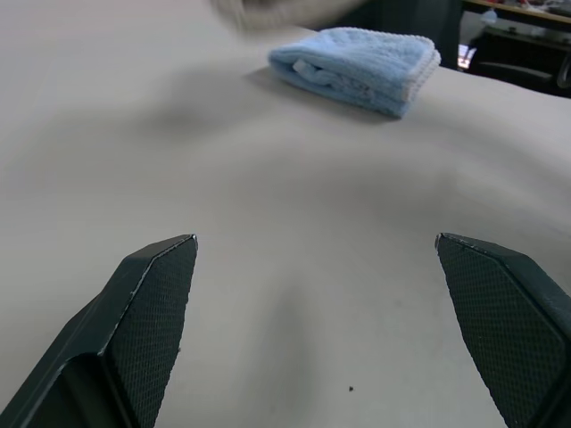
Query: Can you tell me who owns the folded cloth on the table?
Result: No, I can't tell from the photo.
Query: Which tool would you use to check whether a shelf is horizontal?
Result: A spirit level.
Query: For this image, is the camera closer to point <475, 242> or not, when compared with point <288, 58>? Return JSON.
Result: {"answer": true}
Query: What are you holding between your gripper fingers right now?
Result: Nothing, the gripper is empty.
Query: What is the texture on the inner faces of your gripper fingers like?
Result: They are covered in a fine, grid-like texture.
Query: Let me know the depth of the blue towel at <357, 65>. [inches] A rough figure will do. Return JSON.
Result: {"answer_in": 14}
